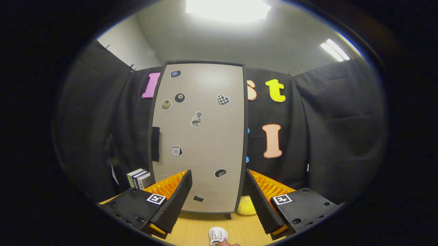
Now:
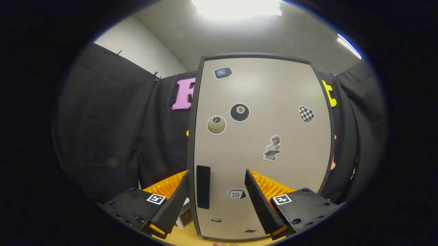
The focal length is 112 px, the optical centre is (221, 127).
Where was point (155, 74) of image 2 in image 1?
[131, 66]
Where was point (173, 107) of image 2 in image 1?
[142, 96]
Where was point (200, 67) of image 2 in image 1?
[164, 68]
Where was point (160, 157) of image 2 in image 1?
[129, 138]
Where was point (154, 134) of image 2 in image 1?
[125, 119]
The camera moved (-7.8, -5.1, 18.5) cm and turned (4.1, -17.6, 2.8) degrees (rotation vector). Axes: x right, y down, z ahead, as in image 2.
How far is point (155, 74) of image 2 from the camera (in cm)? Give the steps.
Same point in image 1: (131, 66)
Lens distortion: too large to triangulate
Estimated depth: about 90.0 cm
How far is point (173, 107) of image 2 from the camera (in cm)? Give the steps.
Same point in image 1: (142, 96)
Lens distortion: too large to triangulate
Estimated depth: about 75.4 cm
